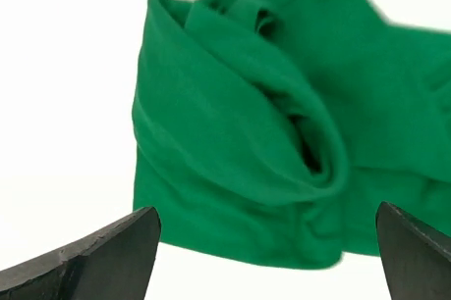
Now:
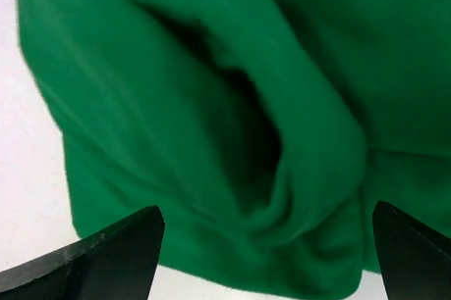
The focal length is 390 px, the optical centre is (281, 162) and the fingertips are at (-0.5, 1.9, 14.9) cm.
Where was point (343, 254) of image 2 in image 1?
[330, 237]
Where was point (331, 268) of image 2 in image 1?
[323, 246]
